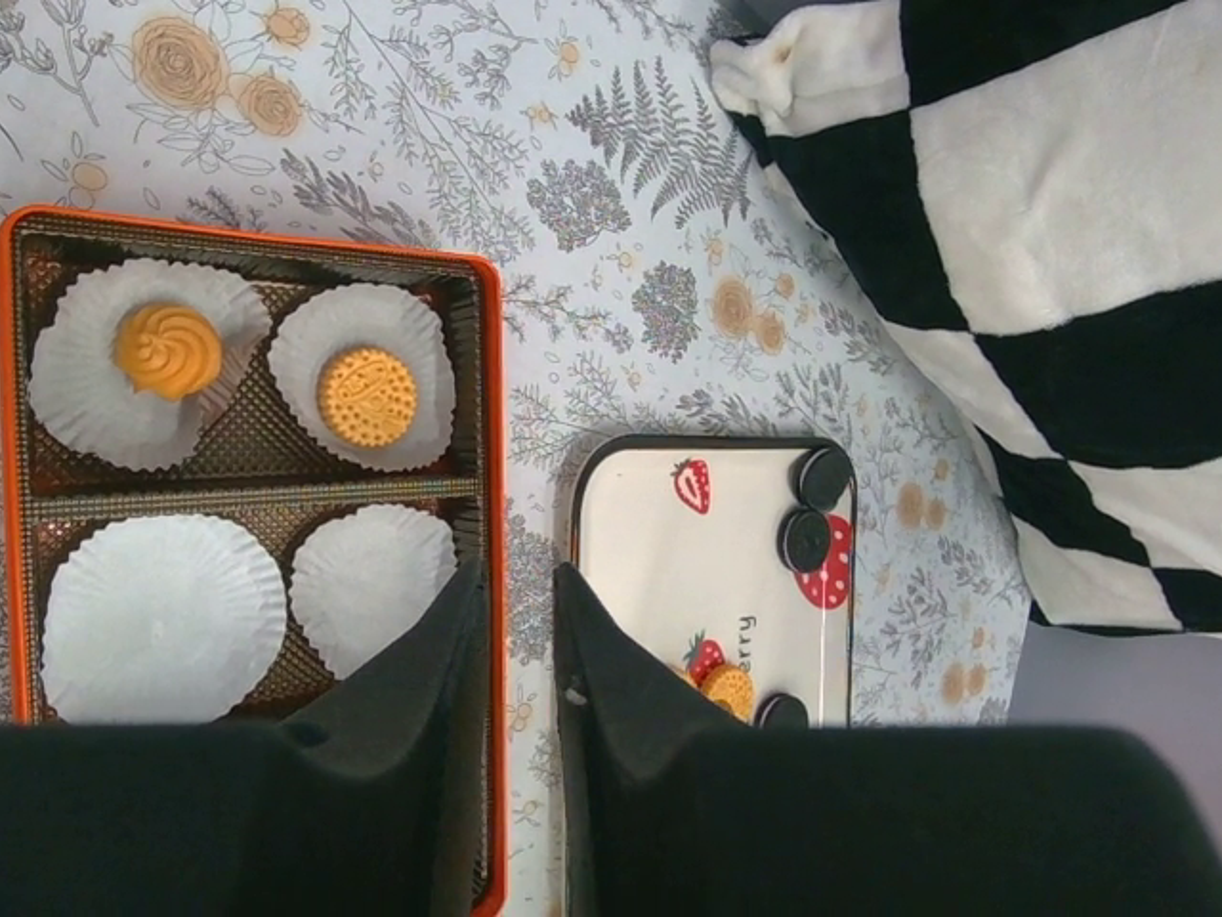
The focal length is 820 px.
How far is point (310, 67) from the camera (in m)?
0.389
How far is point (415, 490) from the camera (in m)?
0.398
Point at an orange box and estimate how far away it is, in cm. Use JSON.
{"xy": [8, 478], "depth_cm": 27.9}
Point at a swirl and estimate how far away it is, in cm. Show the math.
Location: (168, 350)
Edges: (140, 309), (195, 392)
Apparent span = sqrt((195 - 140)**2 + (392 - 309)**2) = 100 px
Real span ~ 3.9 cm
Distance from the camera = focal length * real span / apparent span = 820 * 3.9 / 100 = 32.0 cm
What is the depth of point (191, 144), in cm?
36.1
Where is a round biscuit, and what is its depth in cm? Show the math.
Location: (369, 396)
Edges: (317, 397), (417, 397)
Apparent span = 417 - 317 = 100 px
Real span ~ 4.8 cm
Distance from the camera = focal length * real span / apparent span = 820 * 4.8 / 100 = 39.4 cm
